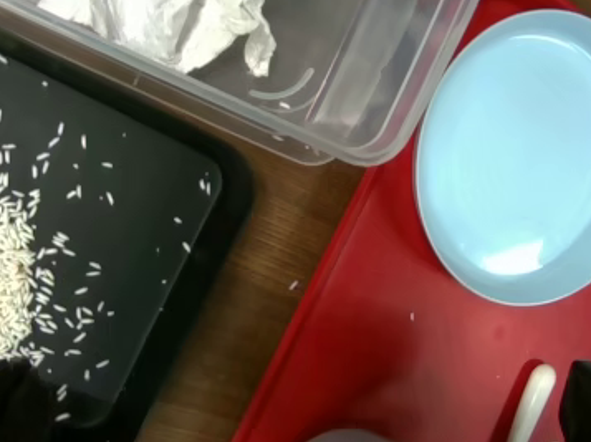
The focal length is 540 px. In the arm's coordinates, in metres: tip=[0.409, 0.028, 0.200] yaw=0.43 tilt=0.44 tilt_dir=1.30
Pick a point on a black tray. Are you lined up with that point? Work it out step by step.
Black tray: pixel (163, 154)
Going straight down, the gripper lands at: (192, 214)
Gap right in the image ≈ -0.015 m
Gap up in the image ≈ 0.033 m
Image right, in the arm's axes = (cos(yaw), sin(yaw)) = (cos(0.43), sin(0.43)) = (0.909, 0.417)
Image up, in the arm's axes = (-sin(yaw), cos(yaw)) = (-0.417, 0.909)
Move = gap right * image right + gap up * image up = -0.015 * (0.909, 0.417) + 0.033 * (-0.417, 0.909) = (-0.027, 0.024) m
Goal = tip + move = (0.409, 0.028) + (-0.027, 0.024) = (0.382, 0.052) m
Distance to move = sqrt((-0.027)^2 + 0.024^2) = 0.036 m
Lined up (within 0.02 m)? 0.036 >= 0.02, so no
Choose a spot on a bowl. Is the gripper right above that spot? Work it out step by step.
Bowl: pixel (538, 139)
Going straight down, the gripper lands at: (192, 214)
Gap right in the image ≈ 0.225 m
Gap up in the image ≈ 0.042 m
Image right, in the arm's axes = (cos(yaw), sin(yaw)) = (cos(0.43), sin(0.43)) = (0.909, 0.417)
Image up, in the arm's axes = (-sin(yaw), cos(yaw)) = (-0.417, 0.909)
Move = gap right * image right + gap up * image up = 0.225 * (0.909, 0.417) + 0.042 * (-0.417, 0.909) = (0.187, 0.132) m
Goal = tip + move = (0.409, 0.028) + (0.187, 0.132) = (0.596, 0.160) m
Distance to move = sqrt(0.187^2 + 0.132^2) = 0.229 m
Lined up (within 0.02 m)? 0.229 >= 0.02, so no
